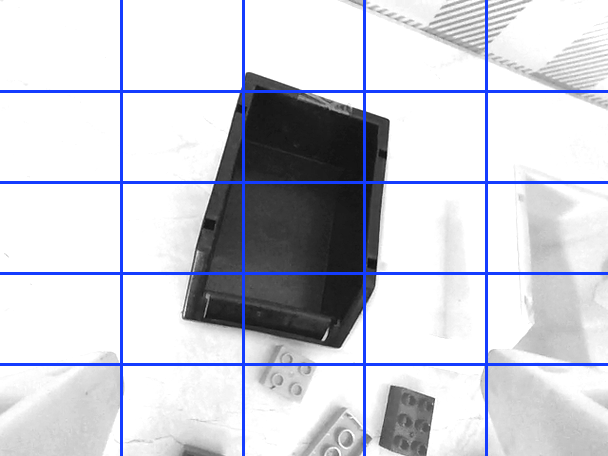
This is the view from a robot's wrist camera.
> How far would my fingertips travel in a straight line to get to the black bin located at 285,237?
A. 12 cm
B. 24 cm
B.
